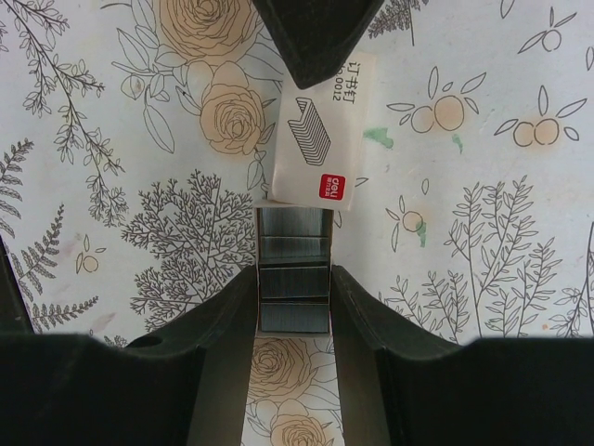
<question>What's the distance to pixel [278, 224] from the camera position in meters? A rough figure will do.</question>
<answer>Approximately 0.14 m.</answer>
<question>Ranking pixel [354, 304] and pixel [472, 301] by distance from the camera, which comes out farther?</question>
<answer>Pixel [472, 301].</answer>
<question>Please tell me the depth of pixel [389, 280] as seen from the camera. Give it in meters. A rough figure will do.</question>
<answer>Approximately 0.15 m.</answer>
